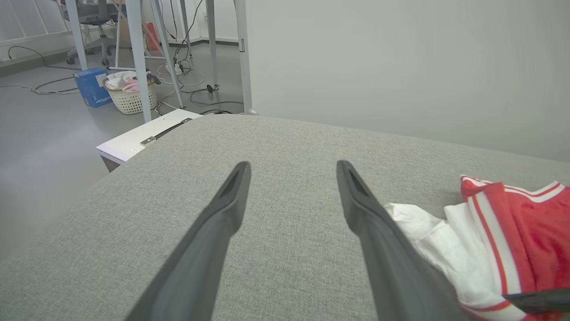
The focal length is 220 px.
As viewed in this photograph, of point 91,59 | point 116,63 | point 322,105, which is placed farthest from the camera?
point 91,59

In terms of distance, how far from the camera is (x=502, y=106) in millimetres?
488

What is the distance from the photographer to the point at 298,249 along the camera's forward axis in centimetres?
19.5

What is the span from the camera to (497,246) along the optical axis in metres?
0.174

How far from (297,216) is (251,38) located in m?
0.534

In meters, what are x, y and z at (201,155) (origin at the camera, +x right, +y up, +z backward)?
(-0.120, -0.003, -0.316)

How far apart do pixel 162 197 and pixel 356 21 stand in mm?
526

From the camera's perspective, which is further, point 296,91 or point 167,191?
point 296,91

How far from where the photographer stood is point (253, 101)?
0.701 metres

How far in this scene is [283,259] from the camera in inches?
7.39

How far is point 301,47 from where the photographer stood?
1.836ft

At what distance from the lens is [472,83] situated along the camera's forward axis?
1.589 ft

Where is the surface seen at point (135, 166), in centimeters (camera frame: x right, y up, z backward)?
(-21.3, -1.9, -30.7)

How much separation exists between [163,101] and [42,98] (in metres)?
0.965

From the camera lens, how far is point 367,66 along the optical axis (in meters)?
0.536

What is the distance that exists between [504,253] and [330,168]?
0.180 m

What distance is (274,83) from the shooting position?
0.640 m

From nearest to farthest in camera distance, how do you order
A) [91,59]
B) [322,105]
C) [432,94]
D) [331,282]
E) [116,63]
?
1. [331,282]
2. [432,94]
3. [322,105]
4. [116,63]
5. [91,59]

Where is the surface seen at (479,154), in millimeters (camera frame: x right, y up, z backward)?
(313, -2, -338)

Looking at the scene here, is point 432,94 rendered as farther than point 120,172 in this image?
Yes

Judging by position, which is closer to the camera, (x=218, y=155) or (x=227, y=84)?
(x=218, y=155)

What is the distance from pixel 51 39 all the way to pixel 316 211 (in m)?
3.238

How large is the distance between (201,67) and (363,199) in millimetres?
2283
